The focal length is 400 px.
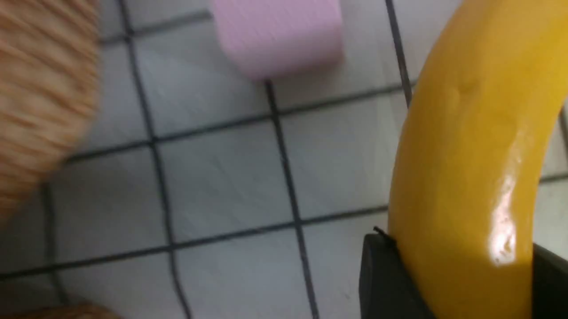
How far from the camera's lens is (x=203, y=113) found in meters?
0.17

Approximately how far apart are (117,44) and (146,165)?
55 mm

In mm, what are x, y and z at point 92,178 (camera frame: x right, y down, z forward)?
(-83, 6, 171)

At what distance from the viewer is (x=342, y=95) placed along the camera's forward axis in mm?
162

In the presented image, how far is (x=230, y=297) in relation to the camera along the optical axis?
163mm

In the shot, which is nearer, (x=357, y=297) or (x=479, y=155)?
(x=479, y=155)

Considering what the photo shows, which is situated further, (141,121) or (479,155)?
(141,121)

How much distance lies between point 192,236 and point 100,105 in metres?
0.07

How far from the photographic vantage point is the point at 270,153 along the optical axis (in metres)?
0.16

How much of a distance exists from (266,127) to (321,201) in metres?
0.04

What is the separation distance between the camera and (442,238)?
0.288 feet

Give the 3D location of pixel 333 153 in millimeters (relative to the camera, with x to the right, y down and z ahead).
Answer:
(19, -4, 162)

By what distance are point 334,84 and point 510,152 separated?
0.09m

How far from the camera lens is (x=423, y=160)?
94mm

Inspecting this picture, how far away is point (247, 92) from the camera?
167 mm

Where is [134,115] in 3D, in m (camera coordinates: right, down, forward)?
(-0.065, -0.021, 0.170)

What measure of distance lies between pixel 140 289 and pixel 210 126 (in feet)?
0.24

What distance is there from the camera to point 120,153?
17.0cm

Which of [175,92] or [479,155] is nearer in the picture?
[479,155]

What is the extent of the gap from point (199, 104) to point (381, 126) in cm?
7.5

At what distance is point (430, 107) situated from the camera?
0.10 m
